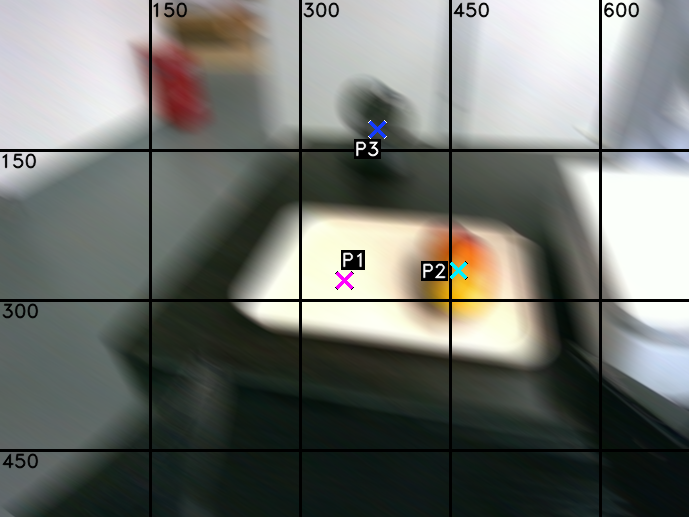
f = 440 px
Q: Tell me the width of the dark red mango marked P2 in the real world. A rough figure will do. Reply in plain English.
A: Measured across, the dark red mango marked P2 comes to 0.06 m.
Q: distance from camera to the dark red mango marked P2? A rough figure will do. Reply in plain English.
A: From the lens, the dark red mango marked P2 is about 0.42 m away.
